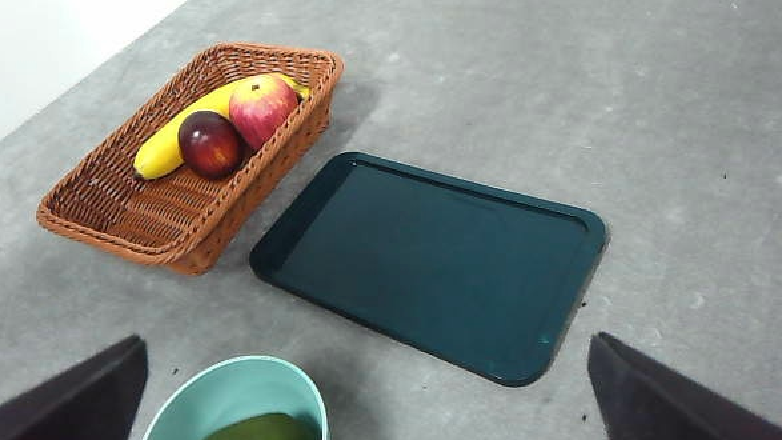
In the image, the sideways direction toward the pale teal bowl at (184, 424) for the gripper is left.
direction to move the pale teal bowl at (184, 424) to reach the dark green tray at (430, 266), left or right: right
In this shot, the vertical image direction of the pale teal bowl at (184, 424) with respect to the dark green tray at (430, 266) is down.
